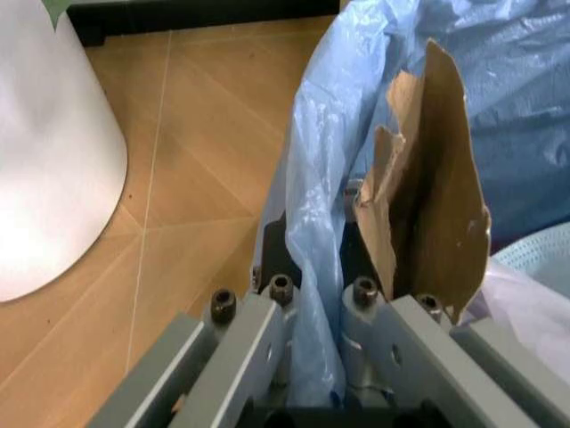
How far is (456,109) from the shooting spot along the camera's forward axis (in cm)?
9.0

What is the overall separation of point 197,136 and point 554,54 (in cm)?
54.3

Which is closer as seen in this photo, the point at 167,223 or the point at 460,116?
the point at 460,116

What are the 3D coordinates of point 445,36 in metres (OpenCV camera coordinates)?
(0.079, -0.065, 0.138)

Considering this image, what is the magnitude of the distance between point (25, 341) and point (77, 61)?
32.4 centimetres

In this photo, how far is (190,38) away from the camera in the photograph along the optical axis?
0.71 metres

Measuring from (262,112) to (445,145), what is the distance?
0.55 metres

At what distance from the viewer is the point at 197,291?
0.46 metres

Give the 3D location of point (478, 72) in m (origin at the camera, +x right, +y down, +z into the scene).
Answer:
(0.104, -0.056, 0.150)

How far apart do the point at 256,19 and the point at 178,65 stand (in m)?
0.21

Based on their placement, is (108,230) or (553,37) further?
(108,230)

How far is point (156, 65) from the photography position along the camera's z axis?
2.210ft

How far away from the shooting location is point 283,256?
0.11m

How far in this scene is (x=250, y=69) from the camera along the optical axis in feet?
2.18

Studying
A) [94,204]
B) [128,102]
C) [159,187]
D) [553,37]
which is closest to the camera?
[553,37]

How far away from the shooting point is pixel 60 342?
43.0 cm

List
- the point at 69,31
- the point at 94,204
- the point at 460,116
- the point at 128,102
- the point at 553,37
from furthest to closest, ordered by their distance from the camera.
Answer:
the point at 128,102 → the point at 94,204 → the point at 69,31 → the point at 553,37 → the point at 460,116

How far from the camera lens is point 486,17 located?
0.14 meters

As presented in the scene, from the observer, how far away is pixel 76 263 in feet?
1.57

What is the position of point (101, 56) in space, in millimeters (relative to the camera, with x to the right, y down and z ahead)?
(-431, -285, 688)

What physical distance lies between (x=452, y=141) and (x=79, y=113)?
0.48 m

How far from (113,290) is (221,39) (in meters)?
0.50

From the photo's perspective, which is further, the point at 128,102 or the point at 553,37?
the point at 128,102
